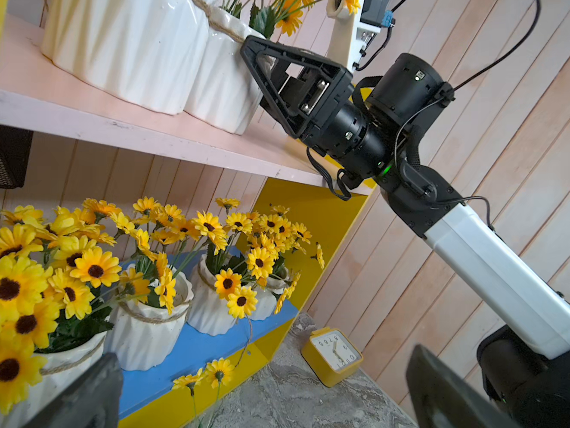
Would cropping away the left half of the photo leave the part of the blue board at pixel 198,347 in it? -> No.
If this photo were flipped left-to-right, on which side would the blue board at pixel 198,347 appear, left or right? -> Right.
